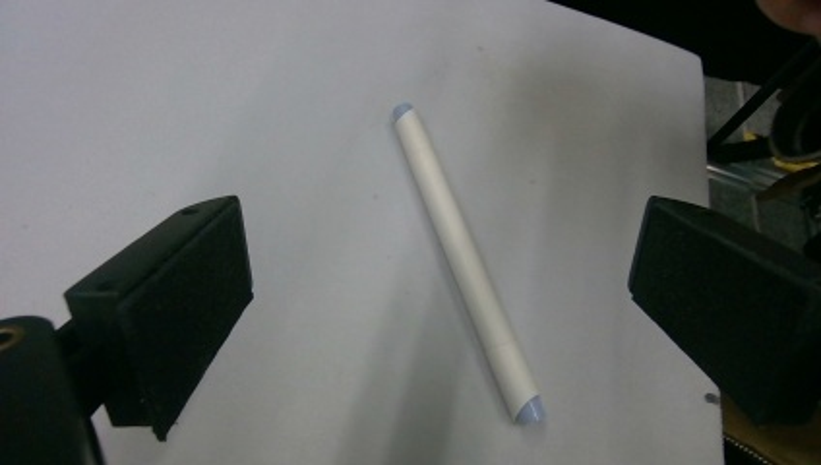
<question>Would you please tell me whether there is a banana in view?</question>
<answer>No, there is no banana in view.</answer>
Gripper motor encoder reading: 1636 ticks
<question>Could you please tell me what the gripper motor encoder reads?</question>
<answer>1636 ticks</answer>
<question>What is the true length of the pen at column 465, row 262, not its size in pixels?</question>
<answer>15.2 cm</answer>
<question>Can you tell how far the pen at column 465, row 262 is from the camera?</question>
<answer>17.4 cm</answer>
<question>For a two-finger grasp, how wide is the pen at column 465, row 262?</question>
<answer>1.4 cm</answer>
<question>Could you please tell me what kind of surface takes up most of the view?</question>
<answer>It is a plain, flat, whitish tabletop.</answer>
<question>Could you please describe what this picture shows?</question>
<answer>A white, pen-like stick with pale blue ends lies on a light-coloured surface between two dark gripper fingers.</answer>
